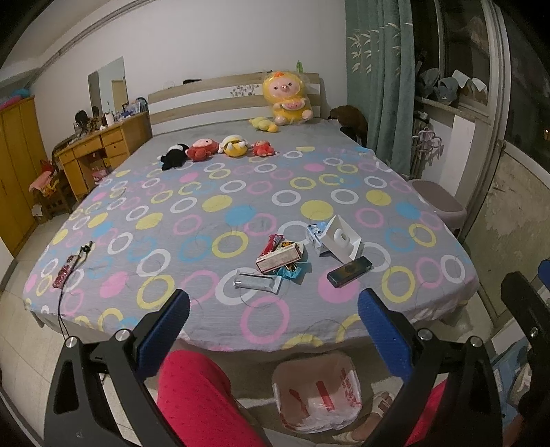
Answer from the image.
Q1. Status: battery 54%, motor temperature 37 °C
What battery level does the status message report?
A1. The battery level is 54%.

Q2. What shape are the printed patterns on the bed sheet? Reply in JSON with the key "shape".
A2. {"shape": "circle"}

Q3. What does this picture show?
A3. A bedroom with a large bed covered in a grey sheet with colourful circles, holding plush toys and a few small items, with black gripper parts in the foreground.

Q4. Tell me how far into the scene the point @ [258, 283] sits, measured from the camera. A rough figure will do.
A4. approx. 18 inches

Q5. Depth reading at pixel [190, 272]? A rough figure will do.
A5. approx. 20 inches

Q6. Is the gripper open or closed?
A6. The gripper is open.

